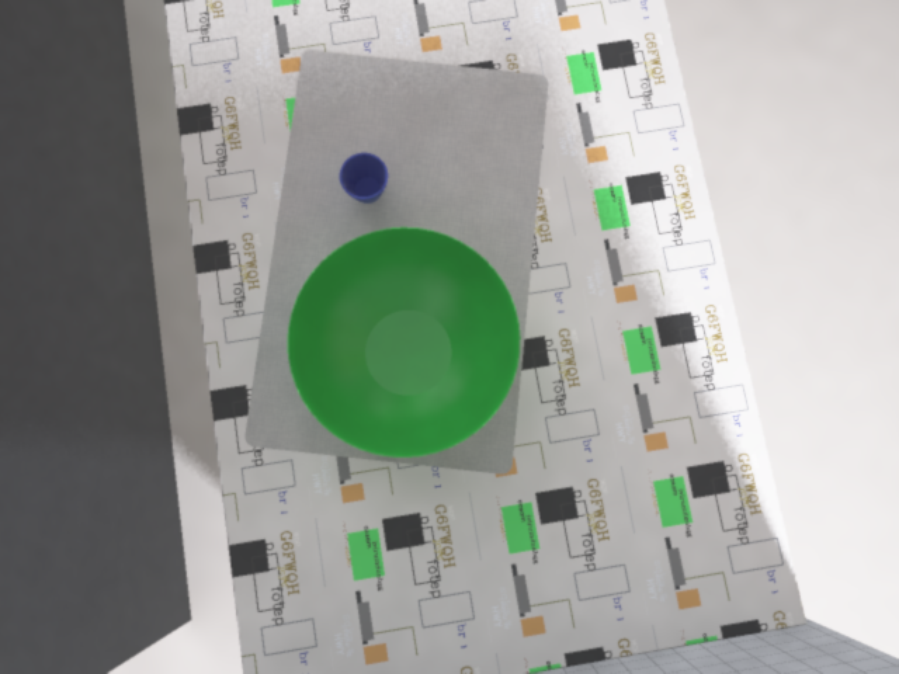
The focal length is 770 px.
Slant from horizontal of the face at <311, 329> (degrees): 58
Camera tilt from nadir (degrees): 9
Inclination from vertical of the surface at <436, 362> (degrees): 90
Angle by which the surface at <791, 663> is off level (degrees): 90
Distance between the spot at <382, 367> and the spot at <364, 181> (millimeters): 200
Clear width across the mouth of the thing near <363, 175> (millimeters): 45
